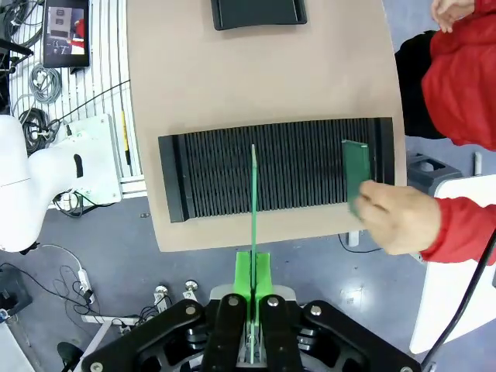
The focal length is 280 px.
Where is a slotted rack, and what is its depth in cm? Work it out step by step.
Position in the image: (271, 177)
Edge pixels: (274, 123), (284, 209)
Apparent size = √((284 − 274)² + (209 − 123)²) = 87 px
True size ≈ 17.7 cm
Distance = focal length × true size ÷ apparent size = 280 × 17.7 ÷ 87 = 57.0 cm
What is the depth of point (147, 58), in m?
0.53
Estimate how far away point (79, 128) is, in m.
0.68
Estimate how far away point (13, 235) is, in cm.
35.0
